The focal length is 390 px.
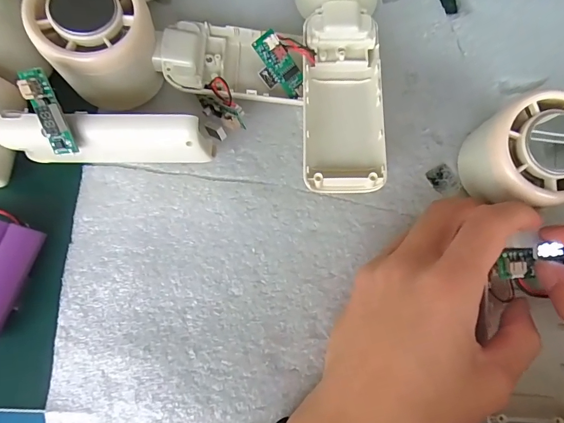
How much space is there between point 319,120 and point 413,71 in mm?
77

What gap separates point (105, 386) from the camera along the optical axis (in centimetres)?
21.8

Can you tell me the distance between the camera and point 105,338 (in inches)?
8.71

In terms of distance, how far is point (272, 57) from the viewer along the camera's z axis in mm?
224

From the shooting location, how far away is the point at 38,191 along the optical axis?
0.241m

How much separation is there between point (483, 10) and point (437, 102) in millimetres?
74

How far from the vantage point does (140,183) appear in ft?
0.771

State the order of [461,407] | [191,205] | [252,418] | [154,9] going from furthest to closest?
[154,9]
[191,205]
[252,418]
[461,407]

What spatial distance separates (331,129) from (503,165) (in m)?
0.091

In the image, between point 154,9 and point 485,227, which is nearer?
point 485,227

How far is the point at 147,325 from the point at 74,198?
0.275 feet

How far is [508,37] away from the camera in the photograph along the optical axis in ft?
0.812

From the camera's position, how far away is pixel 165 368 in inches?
8.49

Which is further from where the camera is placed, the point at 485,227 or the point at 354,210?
the point at 354,210

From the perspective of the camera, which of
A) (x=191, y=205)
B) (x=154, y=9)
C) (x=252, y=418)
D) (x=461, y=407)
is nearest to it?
(x=461, y=407)

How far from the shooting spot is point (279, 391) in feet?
0.684

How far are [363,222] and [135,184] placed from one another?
0.438ft

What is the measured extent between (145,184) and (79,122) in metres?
0.049

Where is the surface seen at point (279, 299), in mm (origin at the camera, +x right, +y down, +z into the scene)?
(-1, 49, 220)

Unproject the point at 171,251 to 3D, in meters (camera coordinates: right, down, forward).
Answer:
(-0.061, 0.023, 0.227)

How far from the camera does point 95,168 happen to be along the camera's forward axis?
0.787 ft

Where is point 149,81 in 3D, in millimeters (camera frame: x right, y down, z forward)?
(-75, -74, 232)

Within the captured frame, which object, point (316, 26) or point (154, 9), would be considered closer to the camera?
point (316, 26)
